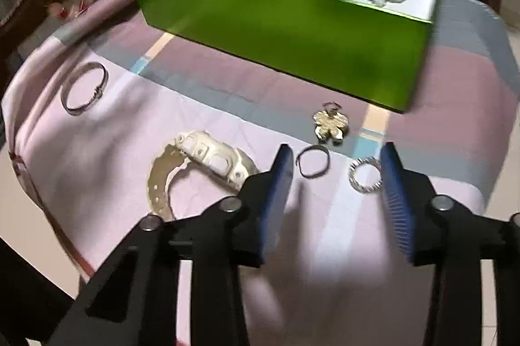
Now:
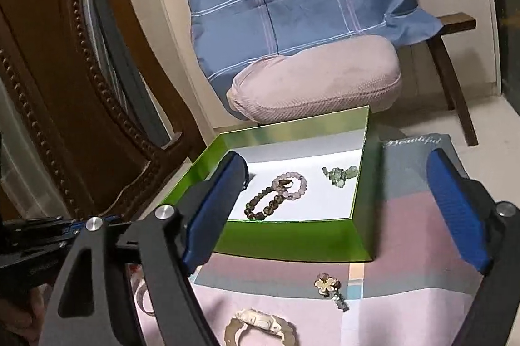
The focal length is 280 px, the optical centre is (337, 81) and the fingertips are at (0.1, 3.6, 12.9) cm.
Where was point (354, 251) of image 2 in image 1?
[386, 86]
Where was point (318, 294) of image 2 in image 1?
[312, 136]
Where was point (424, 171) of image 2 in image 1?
[483, 35]
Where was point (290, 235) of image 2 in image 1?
[303, 30]
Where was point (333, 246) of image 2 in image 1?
[359, 68]
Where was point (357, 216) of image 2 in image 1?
[428, 31]
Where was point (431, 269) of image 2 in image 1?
[480, 156]
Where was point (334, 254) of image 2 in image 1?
[356, 82]
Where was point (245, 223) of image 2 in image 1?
out of view
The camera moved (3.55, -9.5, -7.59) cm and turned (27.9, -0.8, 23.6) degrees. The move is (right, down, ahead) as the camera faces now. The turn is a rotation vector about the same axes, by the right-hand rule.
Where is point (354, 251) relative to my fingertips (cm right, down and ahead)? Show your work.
Same point in image 1: (386, 86)
Lens distortion: significant, but it mostly cancels in the depth
Without the rotation = (386, 86) rotated by (-27.9, 0.8, -23.6) degrees = (424, 206)
Shift in x = 424 - 354 = 70 px
Pixels from centre = 424 - 337 = 87 px
Depth = (focal length * move right - pixels from centre * move ahead) / shift = (280 * 3.55 - 87 * (-7.59)) / 70 = (994 - (-660.33)) / 70 = 1654.33 / 70 = 23.6 cm
Right of the camera: about 1.6 cm
Down from the camera: about 16.7 cm
Offset = (right, down, depth) - fingertips = (1.6, 16.7, 23.6) - (0.1, 3.6, 12.9) = (1.5, 13.1, 10.7) cm
Between the fingers? no
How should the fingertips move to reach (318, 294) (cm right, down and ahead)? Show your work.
Same point in image 1: (312, 136)
Lens distortion: too large to triangulate
Depth by eye: about 21.3 cm
Right of the camera: about -1.8 cm
Down from the camera: about 20.9 cm
Offset = (right, down, depth) - fingertips = (-1.8, 20.9, 21.3) - (0.1, 3.6, 12.9) = (-1.9, 17.3, 8.4) cm
Between the fingers? no
